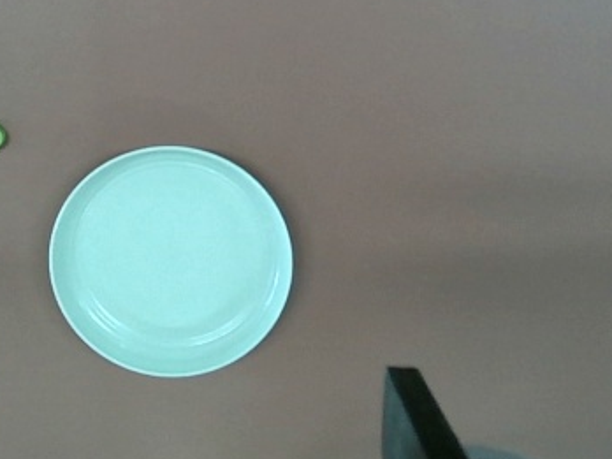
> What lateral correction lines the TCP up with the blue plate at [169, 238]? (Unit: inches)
left 1.6
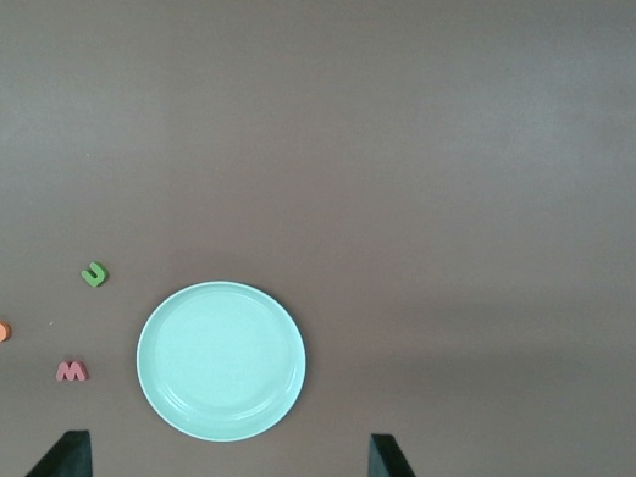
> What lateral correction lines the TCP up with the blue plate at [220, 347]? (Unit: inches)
left 1.6
